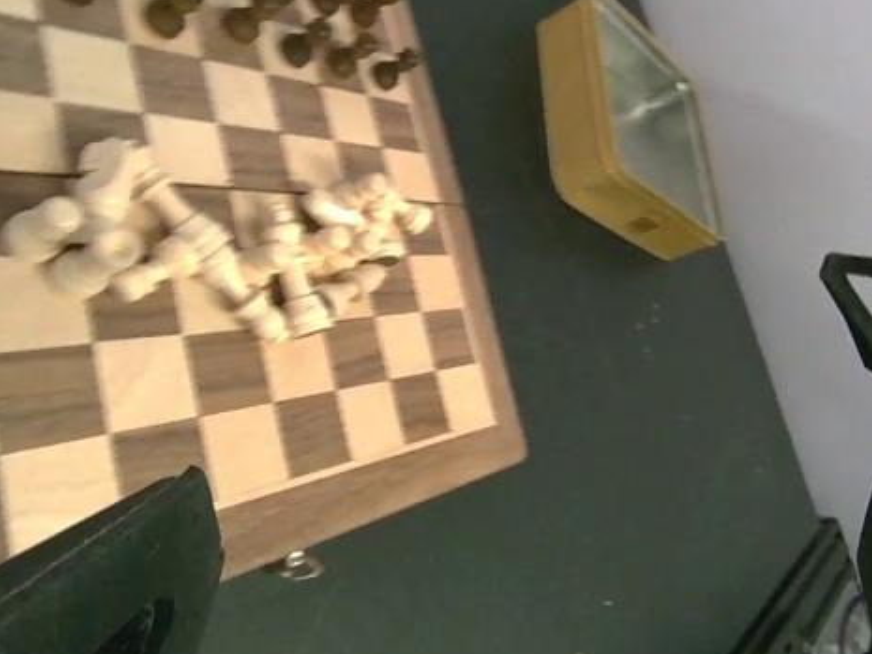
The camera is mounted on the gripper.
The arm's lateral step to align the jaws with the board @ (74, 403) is one hundred forty-six millimetres left.
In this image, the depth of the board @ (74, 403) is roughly two hundred twenty-five millimetres.
